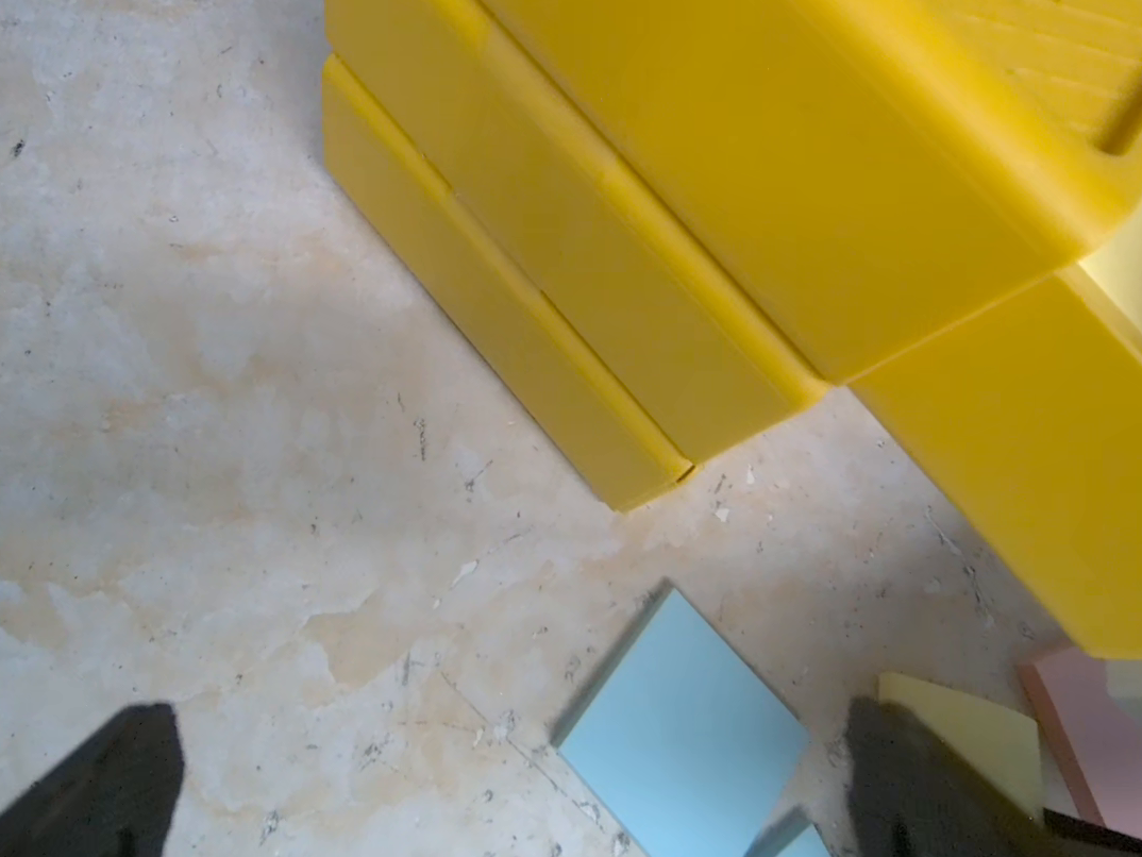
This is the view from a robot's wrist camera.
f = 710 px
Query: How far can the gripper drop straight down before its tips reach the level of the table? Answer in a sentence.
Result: The tool tip's height over the table is 0.193 meters.
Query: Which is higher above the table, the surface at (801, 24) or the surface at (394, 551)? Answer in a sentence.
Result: The one that's higher is the surface at (801, 24).
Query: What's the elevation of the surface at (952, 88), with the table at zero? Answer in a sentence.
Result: The surface at (952, 88) is 0.222 meters above the table.
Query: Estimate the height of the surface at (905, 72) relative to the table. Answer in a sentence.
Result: The surface at (905, 72) is 0.220 meters above the table.
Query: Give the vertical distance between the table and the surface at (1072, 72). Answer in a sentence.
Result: The surface at (1072, 72) is 0.221 meters above the table.
